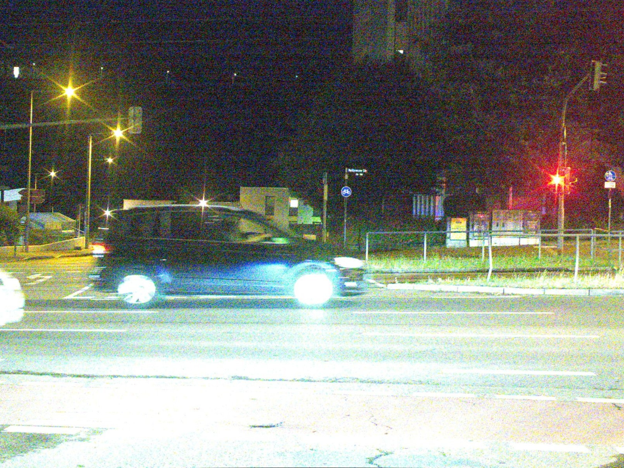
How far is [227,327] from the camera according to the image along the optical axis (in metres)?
18.0

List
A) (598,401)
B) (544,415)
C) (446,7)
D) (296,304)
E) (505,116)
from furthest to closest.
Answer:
(446,7), (505,116), (296,304), (598,401), (544,415)

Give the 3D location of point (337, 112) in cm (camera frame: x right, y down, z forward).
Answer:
(113, -545, 6034)

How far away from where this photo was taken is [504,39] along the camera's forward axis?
54.0 meters

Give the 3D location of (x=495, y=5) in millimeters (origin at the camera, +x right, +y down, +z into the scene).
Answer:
(7234, -8917, 52599)

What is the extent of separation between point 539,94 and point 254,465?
44.7 m

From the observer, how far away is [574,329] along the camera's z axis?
18099mm

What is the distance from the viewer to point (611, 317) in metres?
19.8

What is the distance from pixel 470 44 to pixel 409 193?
17.7m

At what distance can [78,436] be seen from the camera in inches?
365

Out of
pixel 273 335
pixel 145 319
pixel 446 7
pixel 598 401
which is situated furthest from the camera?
pixel 446 7

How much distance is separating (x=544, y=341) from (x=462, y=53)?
38589 mm

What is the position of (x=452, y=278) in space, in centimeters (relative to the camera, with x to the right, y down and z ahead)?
(316, 99, 3010)

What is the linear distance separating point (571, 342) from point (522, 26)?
37.3 metres

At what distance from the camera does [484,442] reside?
9.44 metres

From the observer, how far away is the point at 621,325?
61.2ft

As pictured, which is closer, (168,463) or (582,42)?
(168,463)

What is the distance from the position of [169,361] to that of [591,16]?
146 feet

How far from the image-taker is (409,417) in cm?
1046

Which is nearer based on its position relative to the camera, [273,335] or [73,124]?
[273,335]

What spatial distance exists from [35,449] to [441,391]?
4429mm

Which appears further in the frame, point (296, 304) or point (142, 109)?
point (142, 109)

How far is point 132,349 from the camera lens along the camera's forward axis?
1515 centimetres
